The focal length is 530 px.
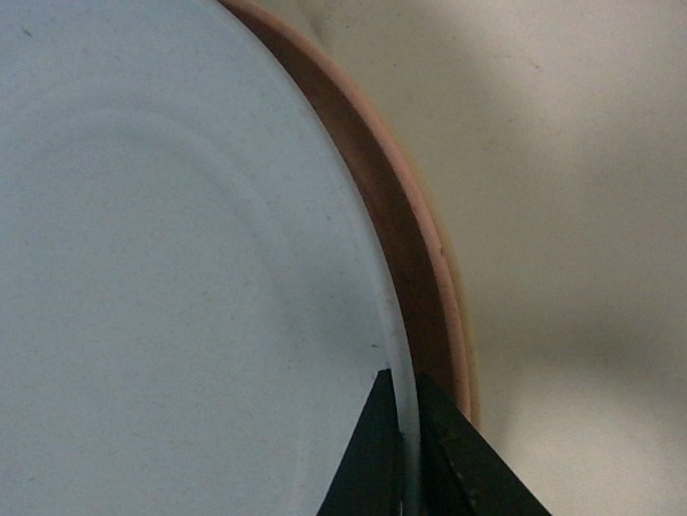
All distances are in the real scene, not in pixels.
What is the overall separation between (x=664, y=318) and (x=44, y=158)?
6.97 inches

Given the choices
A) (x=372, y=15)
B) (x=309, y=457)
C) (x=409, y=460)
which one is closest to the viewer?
(x=409, y=460)

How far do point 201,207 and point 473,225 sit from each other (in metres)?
0.073

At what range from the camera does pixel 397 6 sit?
6.22 inches

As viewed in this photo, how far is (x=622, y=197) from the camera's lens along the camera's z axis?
0.435ft

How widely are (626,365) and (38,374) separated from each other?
166mm

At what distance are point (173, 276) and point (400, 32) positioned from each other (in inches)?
3.77

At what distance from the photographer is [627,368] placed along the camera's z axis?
130mm

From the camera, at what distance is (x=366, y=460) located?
0.244ft

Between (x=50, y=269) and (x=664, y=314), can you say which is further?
(x=50, y=269)

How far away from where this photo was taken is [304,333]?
0.119 meters

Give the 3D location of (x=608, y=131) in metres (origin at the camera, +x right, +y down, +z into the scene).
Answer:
(0.067, -0.032, 0.134)

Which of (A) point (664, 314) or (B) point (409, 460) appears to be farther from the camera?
(A) point (664, 314)

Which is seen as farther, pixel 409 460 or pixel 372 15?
pixel 372 15

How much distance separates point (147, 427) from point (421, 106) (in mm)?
117

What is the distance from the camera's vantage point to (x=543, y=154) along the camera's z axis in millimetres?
141

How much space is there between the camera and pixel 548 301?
139mm

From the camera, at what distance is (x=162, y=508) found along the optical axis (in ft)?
0.453

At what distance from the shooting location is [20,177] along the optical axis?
166 millimetres

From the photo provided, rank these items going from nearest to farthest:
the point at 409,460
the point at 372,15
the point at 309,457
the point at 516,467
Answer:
the point at 409,460 < the point at 309,457 < the point at 516,467 < the point at 372,15

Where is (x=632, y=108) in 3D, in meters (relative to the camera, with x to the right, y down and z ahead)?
(0.072, -0.037, 0.132)

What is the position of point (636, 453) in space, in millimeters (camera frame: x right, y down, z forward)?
(71, 48, 128)
